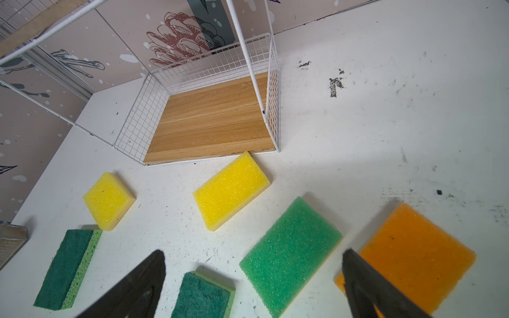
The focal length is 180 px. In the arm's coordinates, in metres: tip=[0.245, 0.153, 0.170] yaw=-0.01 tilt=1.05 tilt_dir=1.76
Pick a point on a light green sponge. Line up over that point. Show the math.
Light green sponge: pixel (289, 256)
Going straight down, the gripper lands at: (290, 266)
Gap right in the picture ≈ 0.000 m
Gap up in the picture ≈ 0.010 m
Picture right, in the arm's axes = (cos(yaw), sin(yaw)) = (cos(-0.01), sin(-0.01)) = (1.000, -0.010)
Picture up, in the arm's axes = (-sin(yaw), cos(yaw)) = (0.010, 1.000)
Move = gap right × picture right + gap up × picture up = 0.000 × (1.000, -0.010) + 0.010 × (0.010, 1.000) = (0.000, 0.010) m
New position = tip + move = (0.245, 0.153) + (0.000, 0.010) = (0.245, 0.163) m
Length of the move = √(0.000² + 0.010²) = 0.010 m
Lined up before moving (within 0.02 m)? 0.010 < 0.02, so yes
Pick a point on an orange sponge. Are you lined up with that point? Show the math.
Orange sponge: pixel (413, 256)
Going straight down, the gripper lands at: (290, 266)
Gap right in the picture ≈ 0.127 m
Gap up in the picture ≈ 0.007 m
Picture right, in the arm's axes = (cos(yaw), sin(yaw)) = (cos(-0.01), sin(-0.01)) = (1.000, -0.010)
Picture up, in the arm's axes = (-sin(yaw), cos(yaw)) = (0.010, 1.000)
Move = gap right × picture right + gap up × picture up = 0.127 × (1.000, -0.010) + 0.007 × (0.010, 1.000) = (0.127, 0.006) m
New position = tip + move = (0.245, 0.153) + (0.127, 0.006) = (0.372, 0.159) m
Length of the move = √(0.127² + 0.006²) = 0.127 m
Lined up (within 0.02 m)? 0.127 ≥ 0.02, so no
